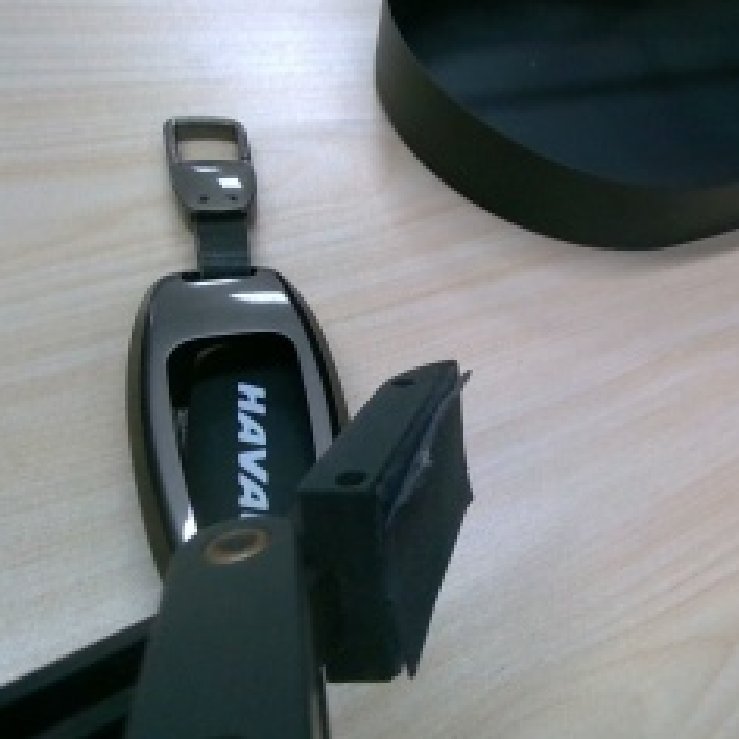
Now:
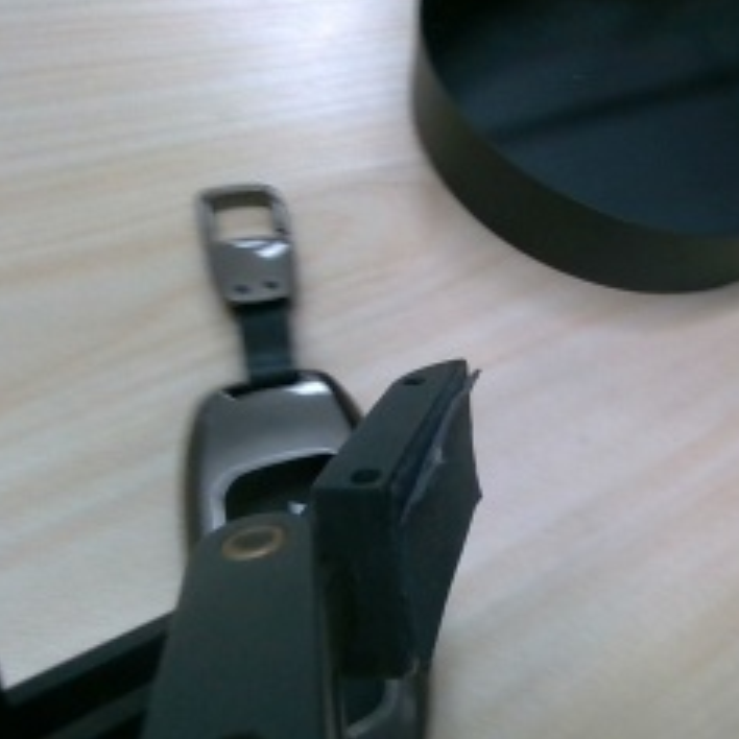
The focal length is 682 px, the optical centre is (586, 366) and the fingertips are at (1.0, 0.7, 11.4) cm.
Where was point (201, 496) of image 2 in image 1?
[150, 359]
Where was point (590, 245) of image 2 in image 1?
[543, 197]
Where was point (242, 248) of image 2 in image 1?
[205, 174]
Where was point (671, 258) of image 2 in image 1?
[617, 214]
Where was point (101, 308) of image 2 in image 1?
[63, 209]
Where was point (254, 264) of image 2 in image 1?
[215, 186]
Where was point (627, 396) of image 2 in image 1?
[563, 330]
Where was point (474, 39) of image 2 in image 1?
[439, 23]
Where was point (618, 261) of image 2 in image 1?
[566, 213]
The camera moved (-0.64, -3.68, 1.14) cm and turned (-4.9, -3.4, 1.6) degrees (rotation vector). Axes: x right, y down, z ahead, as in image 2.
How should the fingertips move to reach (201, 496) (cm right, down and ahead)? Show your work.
Same point in image 1: (150, 359)
Lens distortion: small
Corrected for the turn = (150, 359) rotated by (4.9, 3.4, -1.6) degrees = (203, 313)
Shift in y = 313 − 496 = -183 px
Pixels from centre = 313 − 366 = -53 px
Depth = (focal length × move down − pixels from centre × move ahead) ÷ shift = (682 × (-3.68) − (-53) × 1.14) ÷ (-183) = (-2509.76 − (-60.42)) ÷ (-183) = -2449.34 ÷ (-183) = 13.4 cm
Right of the camera = (x − centre x) × depth ÷ focal length = (201 − 586) × 13.4 ÷ 682 = -7.6 cm
Down from the camera = (y − centre y) × depth ÷ focal length = (496 − 366) × 13.4 ÷ 682 = 2.6 cm
Offset = (right, down, depth) − fingertips = (-7.6, 2.6, 13.4) − (1.0, 0.7, 11.4) = (-8.6, 1.9, 2.0) cm
Between the fingers? no
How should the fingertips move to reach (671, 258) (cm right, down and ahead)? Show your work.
Same point in image 1: (617, 214)
Lens distortion: small
Corrected for the turn = (617, 214) rotated by (4.9, 3.4, -1.6) degrees = (654, 149)
Shift in y = 149 − 258 = -109 px
Pixels from centre = 149 − 366 = -217 px
Depth = (focal length × move down − pixels from centre × move ahead) ÷ shift = (682 × (-3.68) − (-217) × 1.14) ÷ (-109) = (-2509.76 − (-247.38)) ÷ (-109) = -2262.38 ÷ (-109) = 20.8 cm
Right of the camera = (x − centre x) × depth ÷ focal length = (671 − 586) × 20.8 ÷ 682 = 2.6 cm
Down from the camera = (y − centre y) × depth ÷ focal length = (258 − 366) × 20.8 ÷ 682 = -3.3 cm
Offset = (right, down, depth) − fingertips = (2.6, -3.3, 20.8) − (1.0, 0.7, 11.4) = (1.6, -4.0, 9.4) cm
Between the fingers? no
